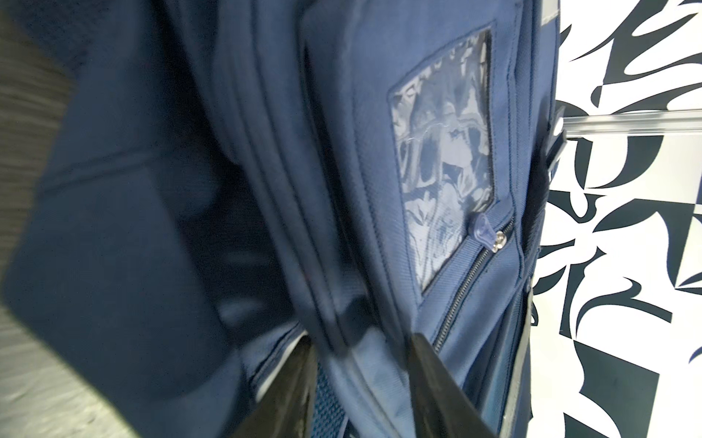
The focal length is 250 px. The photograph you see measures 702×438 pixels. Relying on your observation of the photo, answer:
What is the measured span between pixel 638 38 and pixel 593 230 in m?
0.390

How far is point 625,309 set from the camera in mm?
522

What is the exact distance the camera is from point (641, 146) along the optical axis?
20.18 inches

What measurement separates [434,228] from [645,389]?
0.760 metres

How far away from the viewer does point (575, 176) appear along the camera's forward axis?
58.6 centimetres

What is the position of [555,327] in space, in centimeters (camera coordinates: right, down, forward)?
(50.8, 25.2, 60.5)

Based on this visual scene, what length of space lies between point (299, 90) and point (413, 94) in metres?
0.043

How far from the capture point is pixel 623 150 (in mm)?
531

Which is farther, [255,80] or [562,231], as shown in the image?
[562,231]

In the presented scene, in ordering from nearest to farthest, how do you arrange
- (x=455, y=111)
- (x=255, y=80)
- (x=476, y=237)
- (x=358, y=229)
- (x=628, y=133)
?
(x=255, y=80) → (x=358, y=229) → (x=455, y=111) → (x=476, y=237) → (x=628, y=133)

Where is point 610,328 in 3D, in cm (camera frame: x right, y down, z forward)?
(57.8, 22.8, 53.7)

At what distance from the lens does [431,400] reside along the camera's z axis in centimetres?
6.7

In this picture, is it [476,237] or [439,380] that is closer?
[439,380]

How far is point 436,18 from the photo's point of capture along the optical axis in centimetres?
7.4

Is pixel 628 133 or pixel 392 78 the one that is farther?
pixel 628 133

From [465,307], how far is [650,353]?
68.0cm

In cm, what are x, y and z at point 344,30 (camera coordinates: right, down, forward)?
(-0.1, -3.8, 5.2)

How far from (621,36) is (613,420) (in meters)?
0.708

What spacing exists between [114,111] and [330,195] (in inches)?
1.98

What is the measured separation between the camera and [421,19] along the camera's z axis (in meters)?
0.070

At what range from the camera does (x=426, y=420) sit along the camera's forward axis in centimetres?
7.2

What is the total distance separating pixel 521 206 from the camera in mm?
176

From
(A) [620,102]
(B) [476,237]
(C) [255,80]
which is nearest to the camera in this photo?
(C) [255,80]
